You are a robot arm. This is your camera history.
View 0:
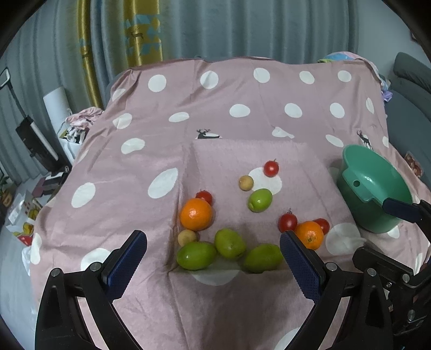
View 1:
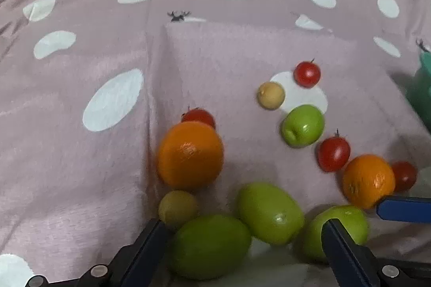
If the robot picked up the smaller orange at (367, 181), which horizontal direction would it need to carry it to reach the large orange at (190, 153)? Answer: left
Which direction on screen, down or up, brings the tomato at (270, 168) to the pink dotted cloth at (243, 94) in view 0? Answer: up
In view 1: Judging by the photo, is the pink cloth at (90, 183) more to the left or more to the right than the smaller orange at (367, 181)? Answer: left
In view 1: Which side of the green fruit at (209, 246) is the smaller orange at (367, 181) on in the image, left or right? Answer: right
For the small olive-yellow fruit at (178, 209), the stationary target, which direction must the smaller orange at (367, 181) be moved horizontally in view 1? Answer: left
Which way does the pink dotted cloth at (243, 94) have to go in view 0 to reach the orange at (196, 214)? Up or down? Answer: down
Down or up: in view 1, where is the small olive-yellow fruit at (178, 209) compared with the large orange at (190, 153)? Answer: down
